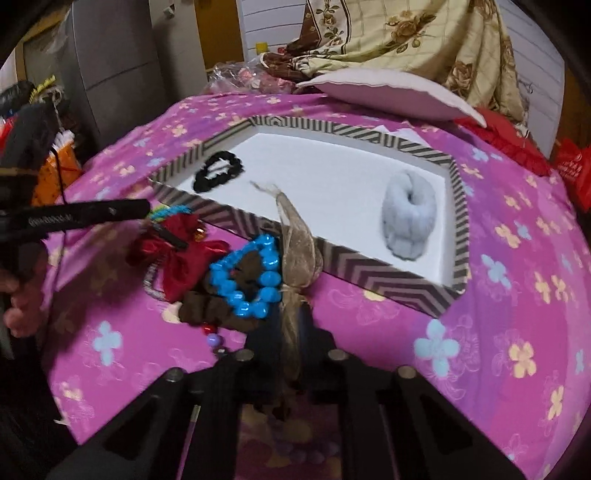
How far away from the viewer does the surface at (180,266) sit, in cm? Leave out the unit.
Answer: 14.9
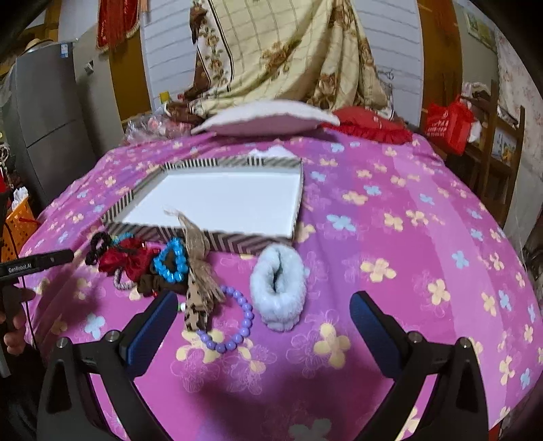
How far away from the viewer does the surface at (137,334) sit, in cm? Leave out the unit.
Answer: 6.5
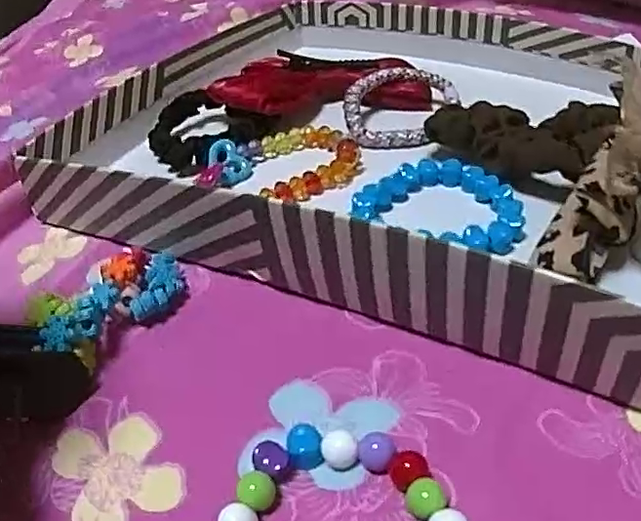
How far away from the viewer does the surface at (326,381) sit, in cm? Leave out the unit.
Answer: 16.5
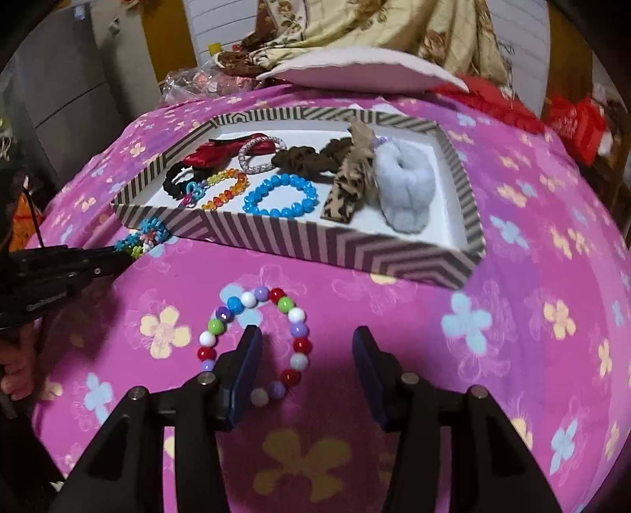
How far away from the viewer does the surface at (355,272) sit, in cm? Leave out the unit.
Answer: 15.3
